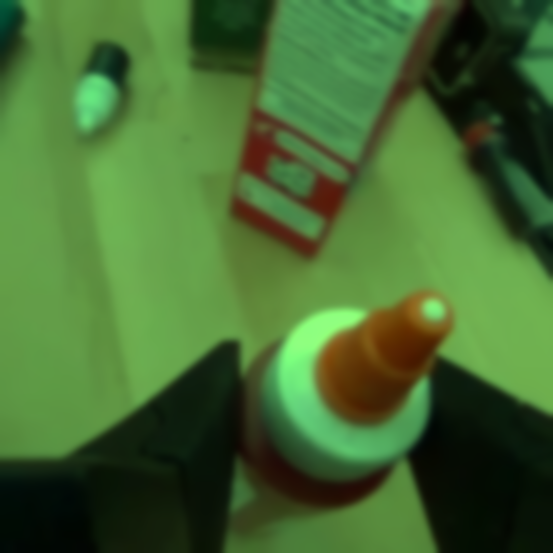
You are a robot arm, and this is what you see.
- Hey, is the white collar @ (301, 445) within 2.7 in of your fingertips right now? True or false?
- true
